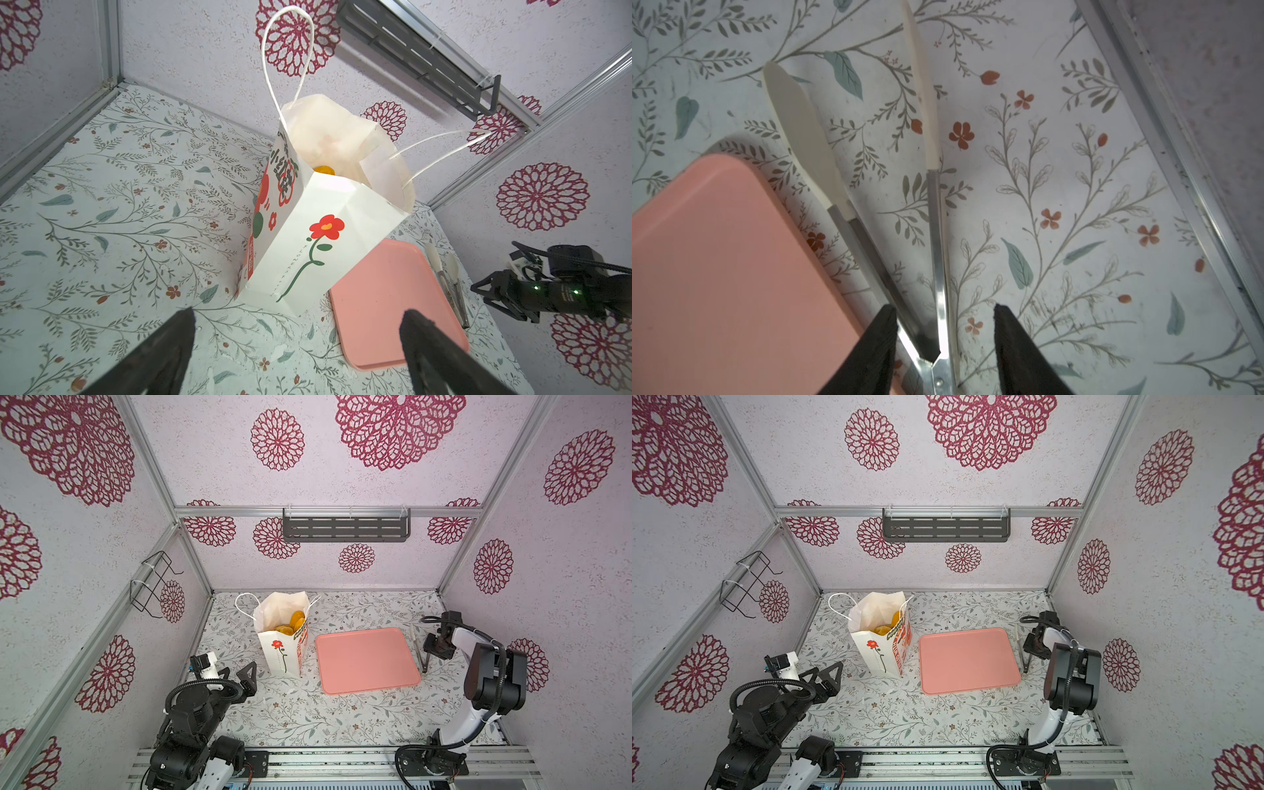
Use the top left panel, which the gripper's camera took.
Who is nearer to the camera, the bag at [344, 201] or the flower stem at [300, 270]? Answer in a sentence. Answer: Between the bag at [344, 201] and the flower stem at [300, 270], the one more in the foreground is the bag.
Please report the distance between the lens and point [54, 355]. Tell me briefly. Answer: The distance between the lens and point [54, 355] is 23.7 centimeters.
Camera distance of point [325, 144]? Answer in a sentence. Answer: From the viewpoint of this photo, point [325, 144] is 38.7 centimeters away.
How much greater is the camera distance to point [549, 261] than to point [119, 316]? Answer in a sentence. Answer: The offset in depth of point [549, 261] relative to point [119, 316] is 19.9 centimeters.
